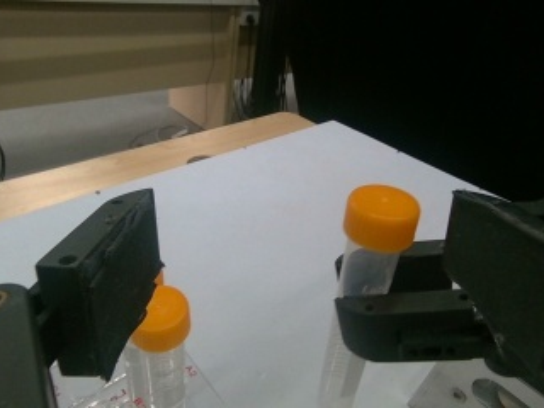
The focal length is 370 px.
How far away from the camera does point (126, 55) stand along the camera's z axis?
4.795 feet

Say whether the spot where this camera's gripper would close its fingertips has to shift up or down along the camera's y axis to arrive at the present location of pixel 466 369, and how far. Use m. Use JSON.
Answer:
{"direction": "down", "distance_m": 0.087}

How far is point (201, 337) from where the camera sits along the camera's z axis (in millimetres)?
252

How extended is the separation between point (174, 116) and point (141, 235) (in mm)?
2325

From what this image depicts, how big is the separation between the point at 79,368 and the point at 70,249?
0.023 meters

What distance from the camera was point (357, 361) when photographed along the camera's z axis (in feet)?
0.423

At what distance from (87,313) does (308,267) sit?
27.0 centimetres

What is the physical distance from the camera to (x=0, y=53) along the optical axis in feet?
3.898

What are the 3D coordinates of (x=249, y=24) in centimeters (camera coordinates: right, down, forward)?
(-10.8, -83.9, 171.9)

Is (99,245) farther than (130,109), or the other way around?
(130,109)

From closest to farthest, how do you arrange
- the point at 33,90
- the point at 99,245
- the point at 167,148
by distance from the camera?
the point at 99,245 < the point at 167,148 < the point at 33,90

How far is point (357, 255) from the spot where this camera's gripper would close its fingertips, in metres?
0.025

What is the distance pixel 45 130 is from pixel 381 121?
1700mm

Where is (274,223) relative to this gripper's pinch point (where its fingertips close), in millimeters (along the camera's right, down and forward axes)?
(-5, 18, 260)

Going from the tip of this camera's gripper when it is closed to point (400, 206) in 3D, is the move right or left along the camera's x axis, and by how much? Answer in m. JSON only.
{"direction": "right", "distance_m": 0.030}

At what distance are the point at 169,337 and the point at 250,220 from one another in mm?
252

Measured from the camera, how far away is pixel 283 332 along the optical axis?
26.6 cm

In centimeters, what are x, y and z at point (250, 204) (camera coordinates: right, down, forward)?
(-2.3, 0.1, 39.2)

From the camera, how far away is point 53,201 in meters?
0.382

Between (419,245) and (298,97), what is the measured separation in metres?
1.507

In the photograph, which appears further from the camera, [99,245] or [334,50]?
[334,50]

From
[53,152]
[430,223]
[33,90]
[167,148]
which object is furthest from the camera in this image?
[53,152]

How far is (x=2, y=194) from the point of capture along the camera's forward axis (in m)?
0.378

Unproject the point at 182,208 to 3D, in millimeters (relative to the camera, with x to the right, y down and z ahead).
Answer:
(-90, 4, 370)

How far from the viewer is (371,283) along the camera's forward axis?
0.122 m

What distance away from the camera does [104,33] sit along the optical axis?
136.5 cm

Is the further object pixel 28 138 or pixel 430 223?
pixel 28 138
